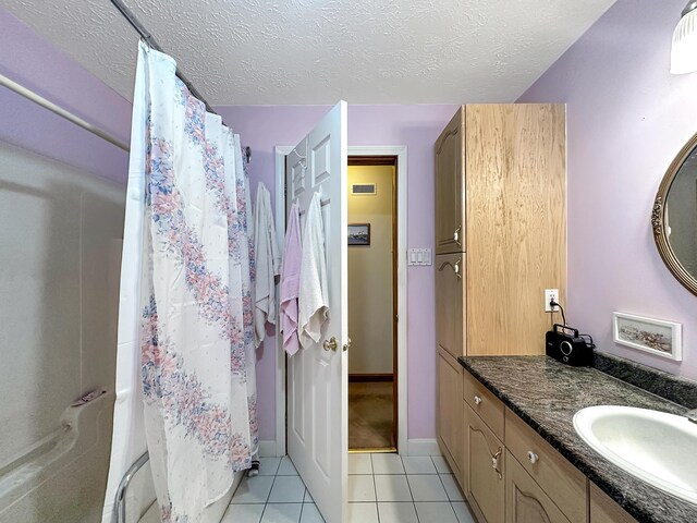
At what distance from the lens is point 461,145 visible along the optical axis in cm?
144

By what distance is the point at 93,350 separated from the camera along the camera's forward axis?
1.29 meters

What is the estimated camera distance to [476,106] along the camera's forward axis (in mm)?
1422

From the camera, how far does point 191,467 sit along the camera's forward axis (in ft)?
3.36

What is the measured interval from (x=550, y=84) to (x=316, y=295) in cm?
172

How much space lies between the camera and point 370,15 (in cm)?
120

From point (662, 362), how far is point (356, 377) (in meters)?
2.57

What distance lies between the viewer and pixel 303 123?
1.91 m

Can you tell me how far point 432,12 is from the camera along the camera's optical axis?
1.18 metres

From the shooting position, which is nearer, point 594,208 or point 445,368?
point 594,208

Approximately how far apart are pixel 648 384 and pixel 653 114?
98 cm

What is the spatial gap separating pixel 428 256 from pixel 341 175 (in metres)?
0.94

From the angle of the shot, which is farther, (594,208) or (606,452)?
(594,208)

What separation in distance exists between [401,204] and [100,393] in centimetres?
193

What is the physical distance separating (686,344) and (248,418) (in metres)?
1.85

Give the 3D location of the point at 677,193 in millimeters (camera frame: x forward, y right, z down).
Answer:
(939, 1120, -231)

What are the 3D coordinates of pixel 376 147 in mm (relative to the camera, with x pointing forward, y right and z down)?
(1905, 191, -784)

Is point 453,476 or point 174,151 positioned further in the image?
point 453,476

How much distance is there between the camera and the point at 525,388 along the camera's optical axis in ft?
3.39

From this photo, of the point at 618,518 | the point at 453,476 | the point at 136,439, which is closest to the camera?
the point at 618,518

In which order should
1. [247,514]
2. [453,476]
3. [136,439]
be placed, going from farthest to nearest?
[453,476]
[247,514]
[136,439]

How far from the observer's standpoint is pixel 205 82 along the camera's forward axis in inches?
65.3

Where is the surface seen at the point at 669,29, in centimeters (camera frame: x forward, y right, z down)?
(97, 113, -81)
